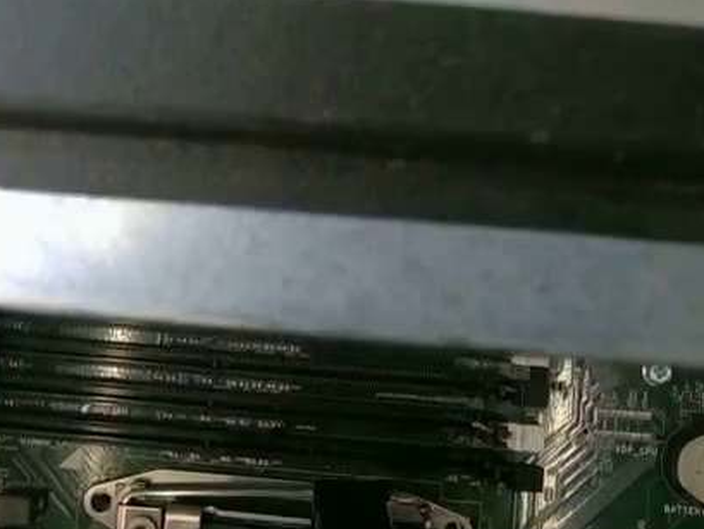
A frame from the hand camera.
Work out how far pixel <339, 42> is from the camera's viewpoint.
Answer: 4 centimeters
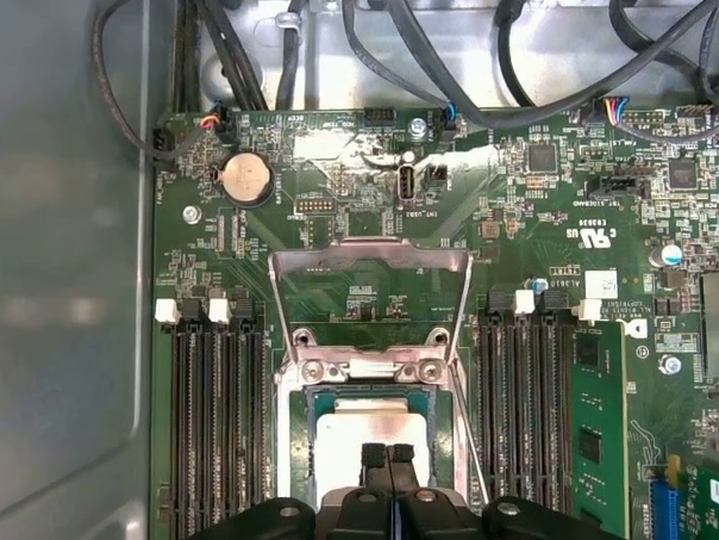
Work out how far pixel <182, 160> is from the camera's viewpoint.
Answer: 20 centimeters
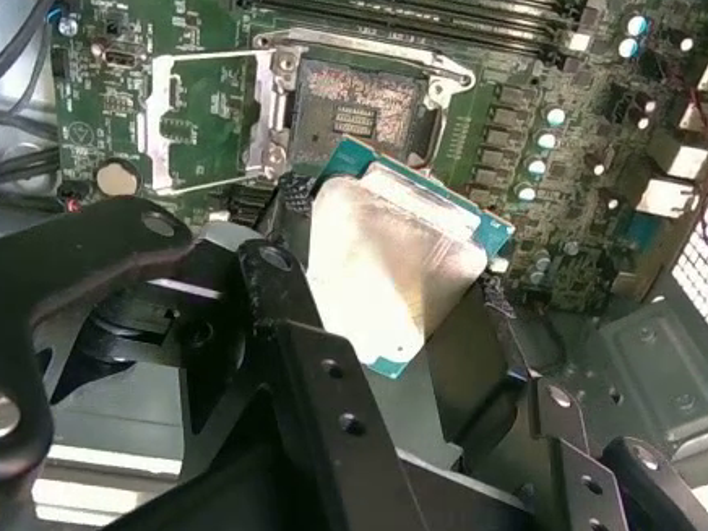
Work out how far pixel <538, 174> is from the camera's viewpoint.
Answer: 33 centimeters
